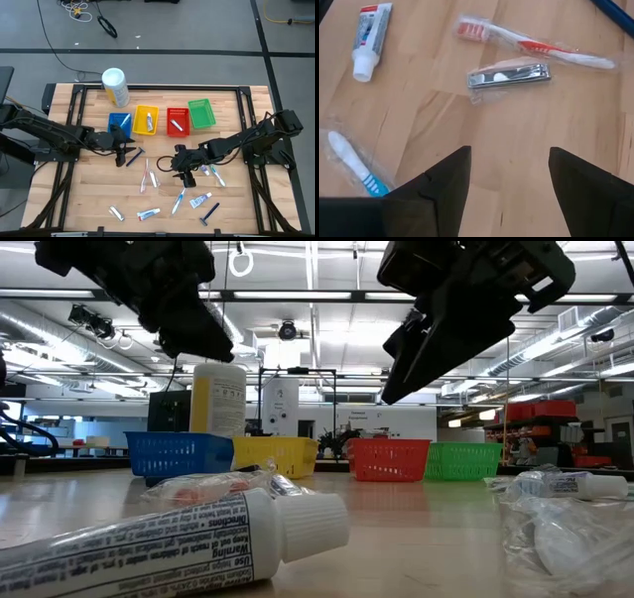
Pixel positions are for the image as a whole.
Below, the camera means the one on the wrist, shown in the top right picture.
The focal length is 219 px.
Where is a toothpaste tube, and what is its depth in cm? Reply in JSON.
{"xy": [371, 38], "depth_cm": 22.0}
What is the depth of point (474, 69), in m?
0.22
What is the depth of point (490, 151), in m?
0.19
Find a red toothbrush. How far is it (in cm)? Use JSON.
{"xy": [536, 44], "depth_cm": 21.7}
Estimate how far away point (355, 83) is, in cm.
22.0
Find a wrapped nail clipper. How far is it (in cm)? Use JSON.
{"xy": [509, 75], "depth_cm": 20.4}
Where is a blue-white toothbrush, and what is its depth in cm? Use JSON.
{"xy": [351, 162], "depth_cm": 18.6}
